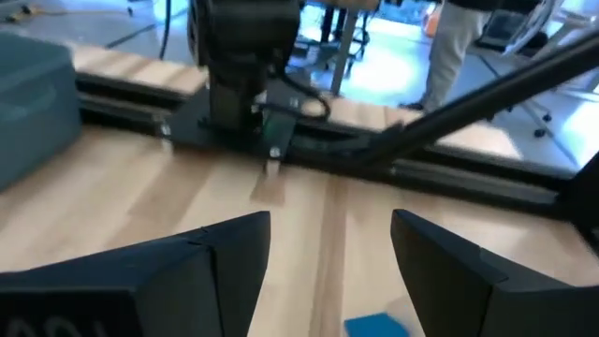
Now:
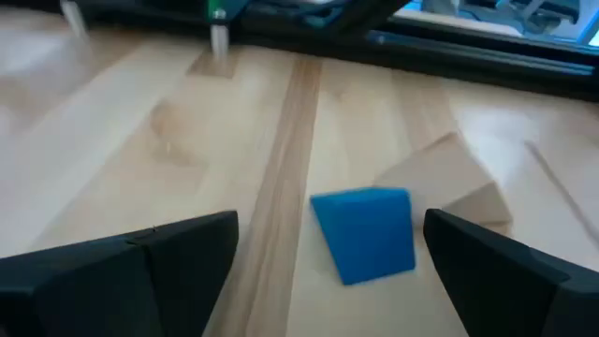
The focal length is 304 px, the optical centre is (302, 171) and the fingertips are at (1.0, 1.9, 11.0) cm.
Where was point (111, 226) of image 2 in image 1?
out of view
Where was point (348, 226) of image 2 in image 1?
out of view
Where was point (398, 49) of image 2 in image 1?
[406, 175]
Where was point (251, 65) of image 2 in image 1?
[295, 184]
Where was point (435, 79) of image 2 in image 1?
[433, 197]
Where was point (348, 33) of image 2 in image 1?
[370, 165]
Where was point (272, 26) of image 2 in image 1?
[312, 156]
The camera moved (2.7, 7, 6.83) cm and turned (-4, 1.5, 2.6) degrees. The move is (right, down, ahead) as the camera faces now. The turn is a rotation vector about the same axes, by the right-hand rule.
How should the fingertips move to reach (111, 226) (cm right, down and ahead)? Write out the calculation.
Match in image 1: out of view, so can't triangulate
Depth ≈ 10.3 cm
Right of the camera = (x - centre x) × depth / focal length = (111 - 302) × 10.3 / 304 = -6.5 cm
Down from the camera = (y - centre y) × depth / focal length = (226 - 171) × 10.3 / 304 = 1.9 cm
From the fingertips = (right, down, depth) - fingertips = (-6.5, 1.9, 10.3) - (1.0, 1.9, 11.0) = (-7.5, 0.0, -0.7) cm
Between the fingers? no
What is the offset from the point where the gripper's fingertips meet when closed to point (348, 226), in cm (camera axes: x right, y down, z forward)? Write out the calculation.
Match in image 1: out of view, so can't triangulate
Depth ≈ 10.3 cm
Right of the camera = (x - centre x) × depth / focal length = (348 - 302) × 10.3 / 304 = 1.6 cm
Down from the camera = (y - centre y) × depth / focal length = (226 - 171) × 10.3 / 304 = 1.9 cm
From the fingertips = (right, down, depth) - fingertips = (1.6, 1.9, 10.3) - (1.0, 1.9, 11.0) = (0.6, 0.0, -0.7) cm
Between the fingers? yes
